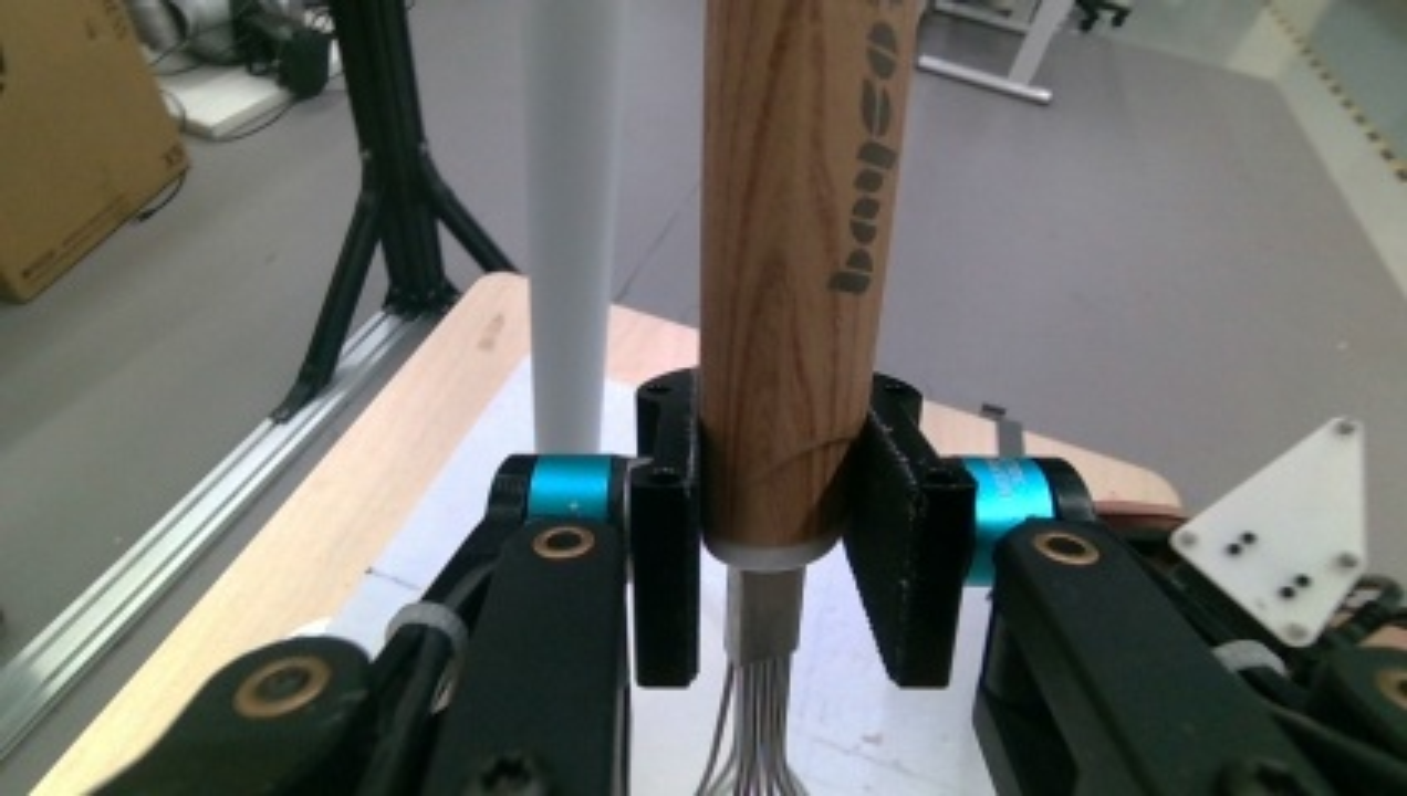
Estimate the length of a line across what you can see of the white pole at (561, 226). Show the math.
True span ≈ 1.9 cm
Endpoints: (529, 225), (612, 228)
Span in pixels = √((612 - 529)² + (228 - 225)²) = 83 px
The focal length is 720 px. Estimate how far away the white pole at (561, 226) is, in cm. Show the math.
Depth = focal length · true span / span in pixels = 720 · 1.9 / 83 = 16.5 cm
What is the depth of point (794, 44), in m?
0.075
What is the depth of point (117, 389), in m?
1.294
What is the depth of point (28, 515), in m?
1.114
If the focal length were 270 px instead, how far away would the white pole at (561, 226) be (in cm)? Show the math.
Depth = focal length · true span / span in pixels = 270 · 1.9 / 83 = 6.2 cm
